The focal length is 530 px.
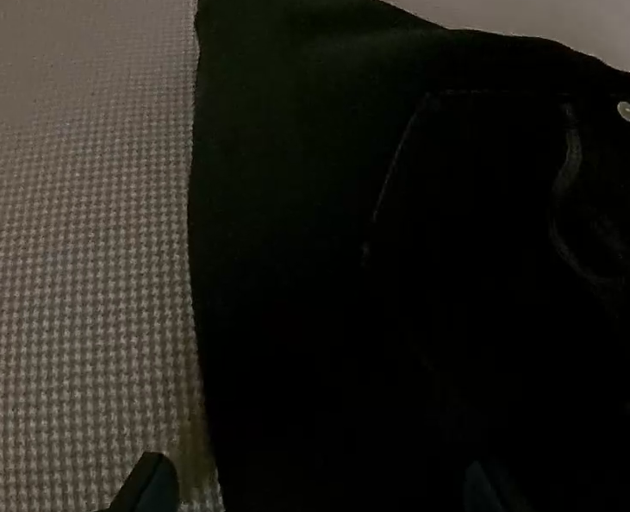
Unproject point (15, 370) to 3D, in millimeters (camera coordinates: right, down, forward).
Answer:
(-81, 29, 125)

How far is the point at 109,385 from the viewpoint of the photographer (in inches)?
5.11

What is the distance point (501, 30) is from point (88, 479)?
0.294 metres

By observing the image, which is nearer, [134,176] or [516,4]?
[134,176]

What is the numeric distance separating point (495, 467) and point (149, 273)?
0.350ft

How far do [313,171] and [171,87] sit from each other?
0.085m

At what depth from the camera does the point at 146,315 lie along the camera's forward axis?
0.468ft

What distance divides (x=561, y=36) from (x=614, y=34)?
0.269 feet

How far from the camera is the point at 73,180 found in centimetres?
16.0

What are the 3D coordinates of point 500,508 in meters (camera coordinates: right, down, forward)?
(0.034, 0.045, 0.085)

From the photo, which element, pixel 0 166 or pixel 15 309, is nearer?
pixel 15 309

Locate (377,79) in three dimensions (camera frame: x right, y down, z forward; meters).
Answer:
(0.018, -0.052, 0.150)

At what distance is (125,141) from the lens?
17.2cm

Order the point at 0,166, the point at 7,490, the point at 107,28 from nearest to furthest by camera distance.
the point at 7,490
the point at 0,166
the point at 107,28

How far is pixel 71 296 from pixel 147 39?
12.1cm

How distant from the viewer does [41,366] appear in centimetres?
12.8

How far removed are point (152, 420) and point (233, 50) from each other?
0.112m

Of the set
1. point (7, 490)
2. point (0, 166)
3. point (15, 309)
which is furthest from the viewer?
point (0, 166)

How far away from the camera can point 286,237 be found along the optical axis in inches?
5.26

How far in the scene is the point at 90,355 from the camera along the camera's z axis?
0.133 meters

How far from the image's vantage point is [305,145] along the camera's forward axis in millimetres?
142

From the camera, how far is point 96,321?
138 mm

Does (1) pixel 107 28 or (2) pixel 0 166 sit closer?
(2) pixel 0 166
